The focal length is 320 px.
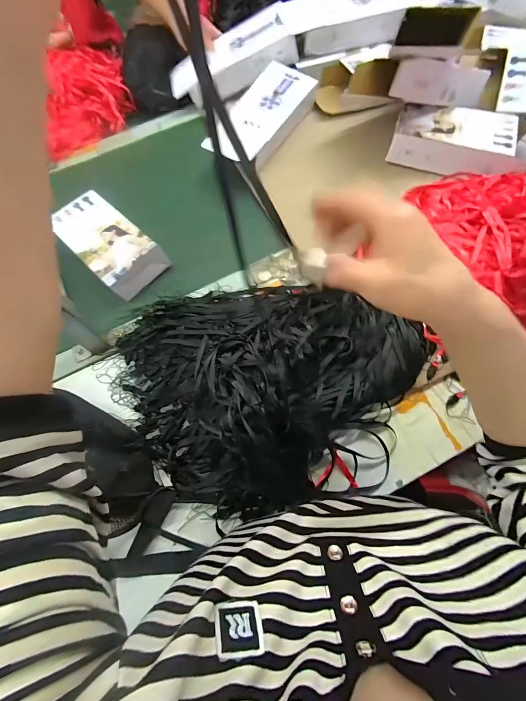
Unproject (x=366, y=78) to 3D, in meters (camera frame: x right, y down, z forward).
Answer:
(0.178, -0.468, 0.554)

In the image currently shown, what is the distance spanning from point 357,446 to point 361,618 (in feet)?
0.724

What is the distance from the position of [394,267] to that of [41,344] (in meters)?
0.221

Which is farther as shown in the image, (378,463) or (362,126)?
(362,126)

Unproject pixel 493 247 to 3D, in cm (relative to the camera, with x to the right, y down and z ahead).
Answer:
(30.9, -13.8, 43.0)

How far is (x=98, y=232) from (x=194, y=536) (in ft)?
1.551

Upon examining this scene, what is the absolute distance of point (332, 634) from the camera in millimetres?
206

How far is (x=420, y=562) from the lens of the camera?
0.796 ft

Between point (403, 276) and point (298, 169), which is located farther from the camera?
point (298, 169)

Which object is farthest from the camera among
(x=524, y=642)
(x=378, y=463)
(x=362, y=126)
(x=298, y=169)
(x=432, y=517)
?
(x=298, y=169)

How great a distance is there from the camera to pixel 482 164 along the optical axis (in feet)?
1.750

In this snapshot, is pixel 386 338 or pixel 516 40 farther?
pixel 516 40

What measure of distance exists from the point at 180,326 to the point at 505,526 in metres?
0.427

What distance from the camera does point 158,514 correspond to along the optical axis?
405 millimetres

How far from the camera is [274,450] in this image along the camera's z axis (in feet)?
1.354

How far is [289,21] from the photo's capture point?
0.610 m

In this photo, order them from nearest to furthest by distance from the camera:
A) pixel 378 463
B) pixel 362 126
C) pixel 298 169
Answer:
pixel 378 463 < pixel 362 126 < pixel 298 169

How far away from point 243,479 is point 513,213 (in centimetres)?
51.6

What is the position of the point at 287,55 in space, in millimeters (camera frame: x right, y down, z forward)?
(47, -572, 623)

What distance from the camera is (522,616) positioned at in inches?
7.47

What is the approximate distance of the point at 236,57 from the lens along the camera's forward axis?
0.633 meters

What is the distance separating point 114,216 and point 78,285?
0.128 meters

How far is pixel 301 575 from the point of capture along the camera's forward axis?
24.0 centimetres
